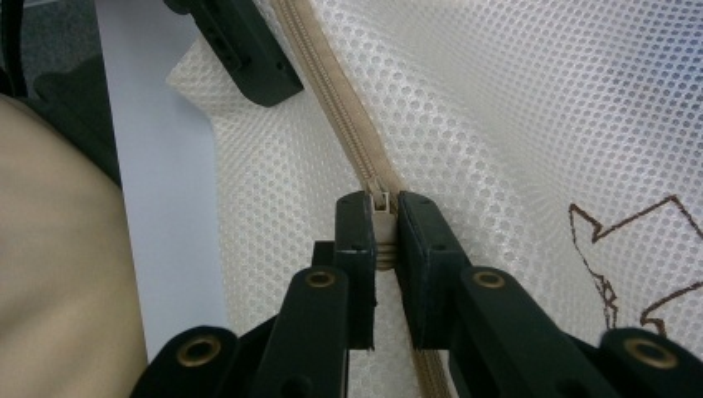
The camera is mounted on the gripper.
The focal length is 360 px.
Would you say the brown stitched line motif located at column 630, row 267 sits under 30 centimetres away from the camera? yep
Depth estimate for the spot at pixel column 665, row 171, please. 14.8 centimetres
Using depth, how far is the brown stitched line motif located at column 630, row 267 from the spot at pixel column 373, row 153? 11.7 centimetres
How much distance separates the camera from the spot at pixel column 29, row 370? 16.0 centimetres
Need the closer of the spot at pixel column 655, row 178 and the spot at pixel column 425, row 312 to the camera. the spot at pixel column 425, row 312
